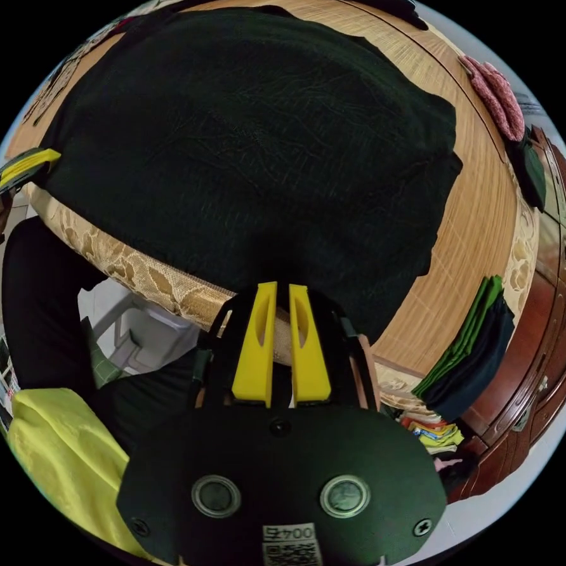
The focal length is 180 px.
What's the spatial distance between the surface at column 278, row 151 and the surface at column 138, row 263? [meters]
0.178 metres
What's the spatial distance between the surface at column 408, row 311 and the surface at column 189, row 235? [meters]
0.296 metres
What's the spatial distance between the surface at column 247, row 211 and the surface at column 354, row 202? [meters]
0.096 metres
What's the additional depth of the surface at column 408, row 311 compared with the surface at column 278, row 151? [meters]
0.097 metres
